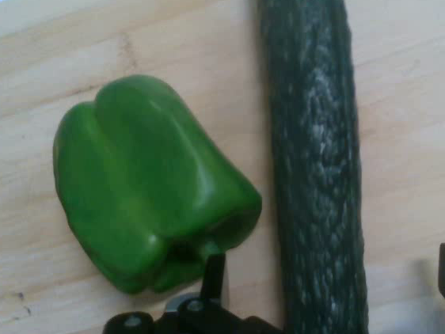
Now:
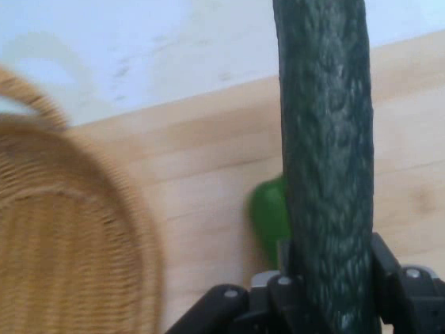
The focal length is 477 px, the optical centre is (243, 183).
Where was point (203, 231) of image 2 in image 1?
[20, 204]
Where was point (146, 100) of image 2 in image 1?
out of view
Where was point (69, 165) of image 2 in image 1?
out of view
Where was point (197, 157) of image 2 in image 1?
[5, 91]
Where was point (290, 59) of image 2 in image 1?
moved
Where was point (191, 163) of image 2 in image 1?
out of view
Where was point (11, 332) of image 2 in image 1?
out of view
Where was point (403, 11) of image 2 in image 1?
out of view
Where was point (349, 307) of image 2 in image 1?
moved
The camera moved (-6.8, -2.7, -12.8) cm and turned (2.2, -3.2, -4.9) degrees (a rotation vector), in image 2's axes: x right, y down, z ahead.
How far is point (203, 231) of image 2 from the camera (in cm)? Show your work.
Match in image 1: (20, 204)
Lens distortion: small
Without the rotation = (20, 204) rotated by (-2.2, 3.2, 4.9) degrees = (50, 204)
Shift in x = 50 - 203 = -153 px
Pixels from centre = 50 - 243 = -193 px
Depth = (focal length * move right - pixels from centre * move ahead) / shift = (477 * (-6.8) - (-193) * (-12.8)) / (-153) = (-3243.6 - 2470.4) / (-153) = -5714 / (-153) = 37.3 cm
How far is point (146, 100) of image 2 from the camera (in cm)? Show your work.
Match in image 1: out of view, so can't triangulate
Estimated depth: about 40.6 cm
